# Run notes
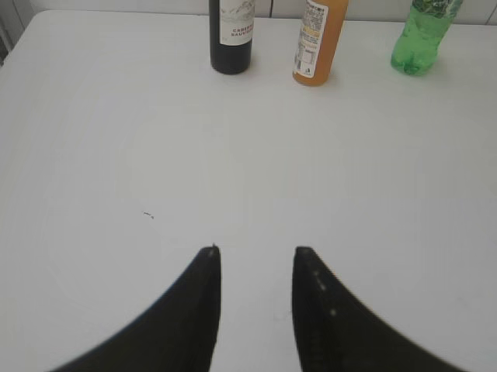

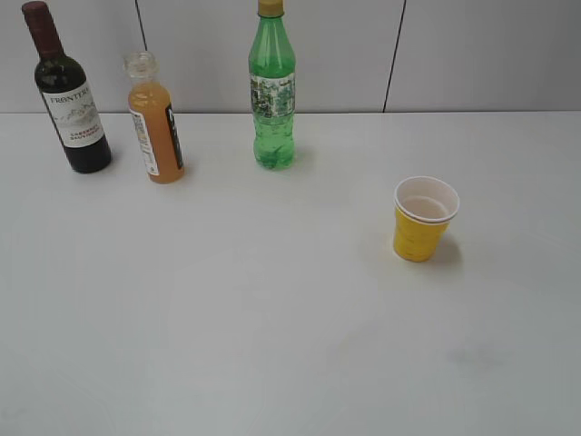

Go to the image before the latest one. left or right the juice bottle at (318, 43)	right
